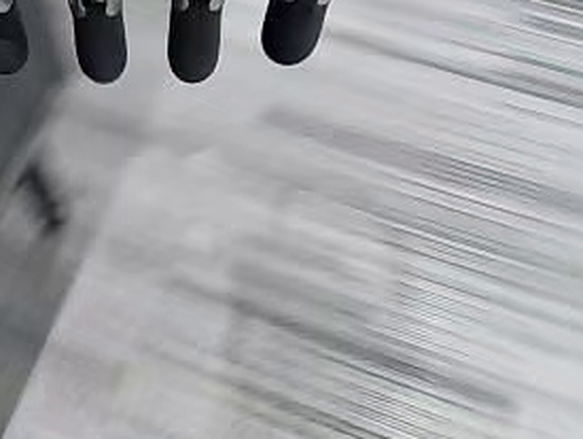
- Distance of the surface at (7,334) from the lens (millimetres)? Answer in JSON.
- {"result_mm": 637}
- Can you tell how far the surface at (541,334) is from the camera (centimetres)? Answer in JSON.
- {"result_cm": 71.9}
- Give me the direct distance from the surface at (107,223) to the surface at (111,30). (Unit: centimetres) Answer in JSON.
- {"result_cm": 55.4}
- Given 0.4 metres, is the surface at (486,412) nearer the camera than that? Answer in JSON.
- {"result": false}
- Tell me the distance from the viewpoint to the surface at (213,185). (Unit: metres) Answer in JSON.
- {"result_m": 0.727}
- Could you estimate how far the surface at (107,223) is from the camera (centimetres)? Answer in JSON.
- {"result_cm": 69.5}
